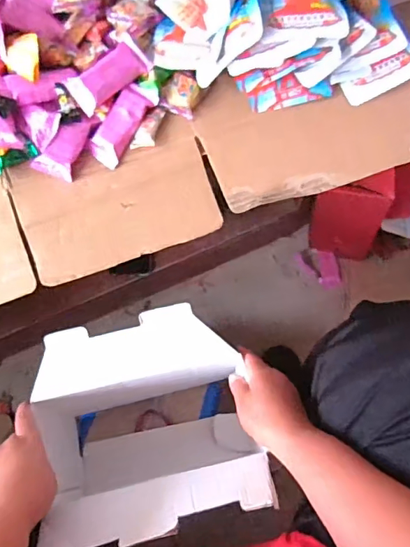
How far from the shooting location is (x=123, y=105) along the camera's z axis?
545 mm

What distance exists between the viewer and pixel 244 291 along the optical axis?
103.3cm

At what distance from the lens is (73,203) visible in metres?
0.542

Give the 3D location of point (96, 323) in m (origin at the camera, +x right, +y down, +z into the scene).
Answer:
(-0.228, 0.105, 0.994)

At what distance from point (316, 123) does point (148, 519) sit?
483mm

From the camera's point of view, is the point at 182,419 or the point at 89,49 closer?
the point at 89,49

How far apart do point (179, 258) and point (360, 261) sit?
0.386 m

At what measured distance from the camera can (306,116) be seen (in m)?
0.578

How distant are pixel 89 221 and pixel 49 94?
0.149 meters

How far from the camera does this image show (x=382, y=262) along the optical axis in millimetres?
999

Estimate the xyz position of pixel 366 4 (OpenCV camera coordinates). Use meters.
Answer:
(0.194, -0.323, 0.582)

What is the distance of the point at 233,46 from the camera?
20.78 inches

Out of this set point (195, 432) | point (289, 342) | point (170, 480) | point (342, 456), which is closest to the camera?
point (342, 456)

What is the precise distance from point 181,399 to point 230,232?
32.0 cm

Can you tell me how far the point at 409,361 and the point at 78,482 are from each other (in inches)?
20.64

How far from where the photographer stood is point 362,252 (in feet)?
3.178

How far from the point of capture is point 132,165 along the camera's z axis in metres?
0.556

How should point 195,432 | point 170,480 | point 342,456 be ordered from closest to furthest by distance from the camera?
point 342,456 → point 170,480 → point 195,432

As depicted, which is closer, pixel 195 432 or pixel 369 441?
pixel 369 441

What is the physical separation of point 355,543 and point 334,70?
49.6cm

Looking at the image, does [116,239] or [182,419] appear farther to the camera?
[182,419]

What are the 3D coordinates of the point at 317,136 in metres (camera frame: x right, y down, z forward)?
(0.135, -0.163, 0.576)

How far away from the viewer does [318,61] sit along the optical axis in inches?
21.96
